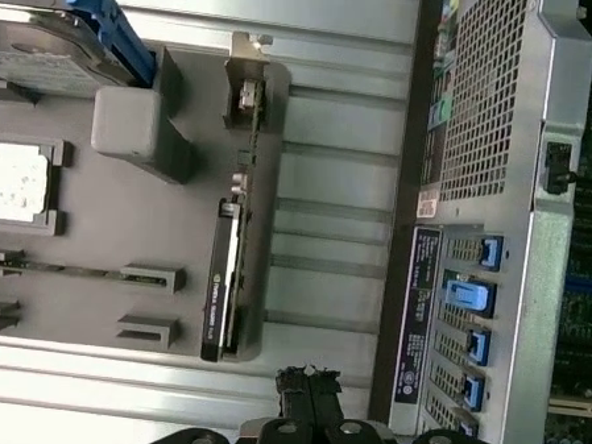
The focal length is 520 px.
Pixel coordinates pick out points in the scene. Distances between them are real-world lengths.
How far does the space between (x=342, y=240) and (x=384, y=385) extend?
103 mm

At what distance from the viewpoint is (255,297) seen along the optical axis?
35.9cm

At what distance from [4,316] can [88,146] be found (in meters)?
0.127

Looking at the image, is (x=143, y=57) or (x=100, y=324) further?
(x=100, y=324)

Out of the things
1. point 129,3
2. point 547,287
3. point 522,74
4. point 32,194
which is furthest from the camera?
point 129,3

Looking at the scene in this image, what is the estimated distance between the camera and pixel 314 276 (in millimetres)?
368

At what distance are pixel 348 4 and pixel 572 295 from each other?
254 mm

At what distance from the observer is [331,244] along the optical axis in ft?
1.208

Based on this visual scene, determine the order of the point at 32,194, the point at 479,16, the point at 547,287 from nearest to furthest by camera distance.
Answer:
the point at 547,287
the point at 479,16
the point at 32,194

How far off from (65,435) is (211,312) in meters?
0.171

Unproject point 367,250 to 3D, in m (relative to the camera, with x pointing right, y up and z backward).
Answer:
(0.050, -0.021, -0.369)

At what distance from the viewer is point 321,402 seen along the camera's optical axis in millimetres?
134

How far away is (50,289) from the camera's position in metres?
0.351

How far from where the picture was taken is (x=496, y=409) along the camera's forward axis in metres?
0.207

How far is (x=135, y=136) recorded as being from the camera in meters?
0.217

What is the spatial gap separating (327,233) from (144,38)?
188 mm

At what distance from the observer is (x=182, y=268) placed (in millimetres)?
357

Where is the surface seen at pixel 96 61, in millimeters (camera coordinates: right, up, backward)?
(-101, 81, -260)

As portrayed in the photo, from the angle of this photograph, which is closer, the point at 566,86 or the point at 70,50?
the point at 566,86

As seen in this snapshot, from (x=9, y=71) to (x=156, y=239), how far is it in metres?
0.135

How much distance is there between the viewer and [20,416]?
1.166 ft

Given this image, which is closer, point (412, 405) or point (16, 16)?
point (16, 16)

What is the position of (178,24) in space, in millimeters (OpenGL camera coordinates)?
(-82, 138, -364)
